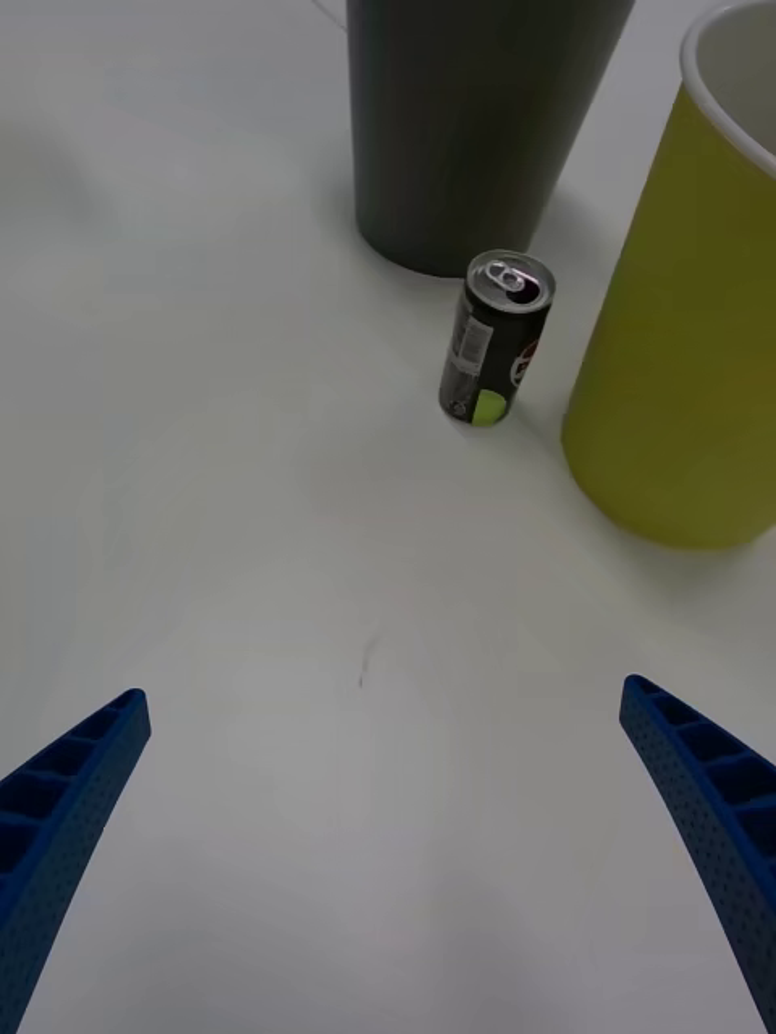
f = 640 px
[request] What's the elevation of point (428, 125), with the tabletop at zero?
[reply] 11.9 centimetres
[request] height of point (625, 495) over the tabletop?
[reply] 3.0 centimetres
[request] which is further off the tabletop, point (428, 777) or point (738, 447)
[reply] point (738, 447)
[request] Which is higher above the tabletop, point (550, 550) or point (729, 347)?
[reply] point (729, 347)
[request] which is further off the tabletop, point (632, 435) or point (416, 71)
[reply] point (416, 71)
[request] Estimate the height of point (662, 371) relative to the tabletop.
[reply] 12.2 centimetres
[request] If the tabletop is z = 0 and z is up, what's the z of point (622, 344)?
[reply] 11.3 centimetres
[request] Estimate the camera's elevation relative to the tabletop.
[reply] 32.3 centimetres
